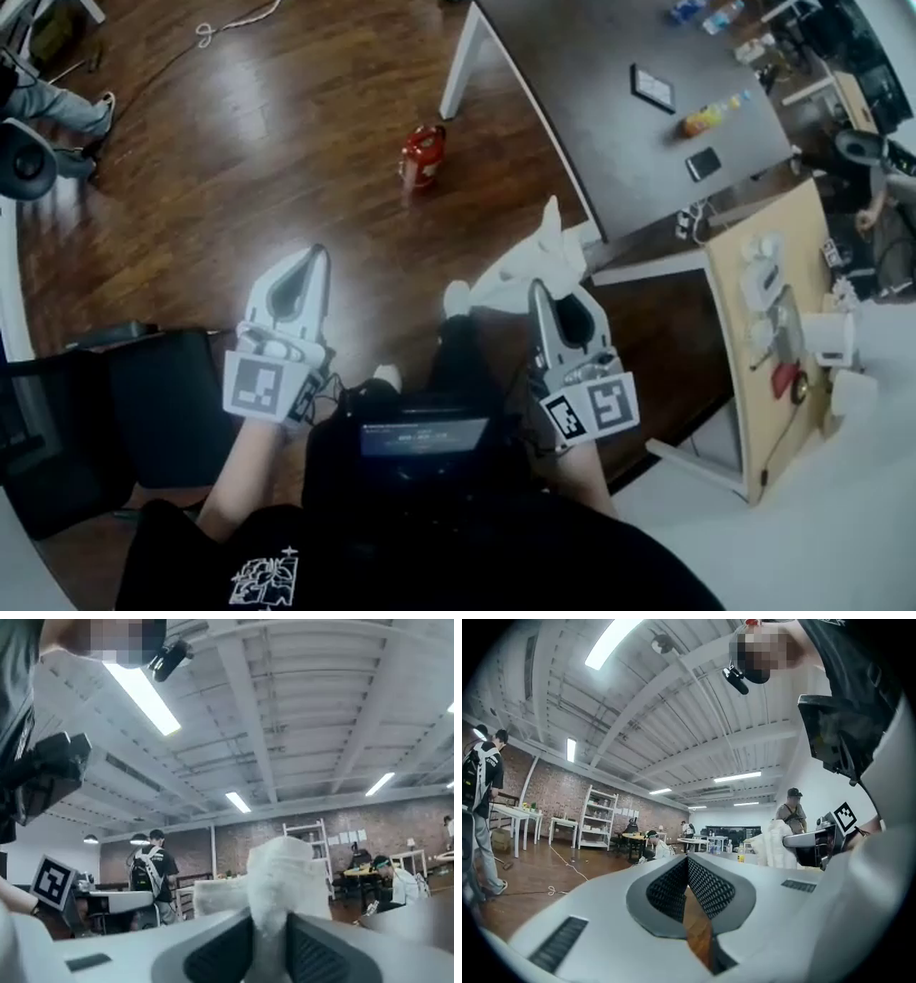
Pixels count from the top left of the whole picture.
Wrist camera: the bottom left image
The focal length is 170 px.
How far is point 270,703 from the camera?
6.365 ft

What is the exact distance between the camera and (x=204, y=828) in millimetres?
5127

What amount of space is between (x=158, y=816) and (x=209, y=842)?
186.4cm

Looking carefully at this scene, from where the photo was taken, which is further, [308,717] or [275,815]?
[275,815]

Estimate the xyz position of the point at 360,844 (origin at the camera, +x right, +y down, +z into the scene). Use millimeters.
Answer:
(3480, 1099, 3415)

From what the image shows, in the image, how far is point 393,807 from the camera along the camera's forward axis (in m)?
3.338

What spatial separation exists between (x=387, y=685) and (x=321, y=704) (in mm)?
845

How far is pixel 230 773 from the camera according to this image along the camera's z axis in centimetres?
357.2

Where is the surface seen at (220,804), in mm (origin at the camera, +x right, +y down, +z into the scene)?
(-179, 93, 4879)

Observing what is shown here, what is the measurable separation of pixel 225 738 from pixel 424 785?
18.103 ft

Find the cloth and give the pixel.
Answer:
(268, 889)

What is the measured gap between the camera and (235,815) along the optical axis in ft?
16.038

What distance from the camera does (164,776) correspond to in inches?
124.79

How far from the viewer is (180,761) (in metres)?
3.135

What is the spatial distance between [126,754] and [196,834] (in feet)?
10.785

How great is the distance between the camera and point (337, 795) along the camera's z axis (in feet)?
12.283

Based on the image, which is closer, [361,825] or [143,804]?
[361,825]

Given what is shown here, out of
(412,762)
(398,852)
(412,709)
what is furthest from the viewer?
(398,852)
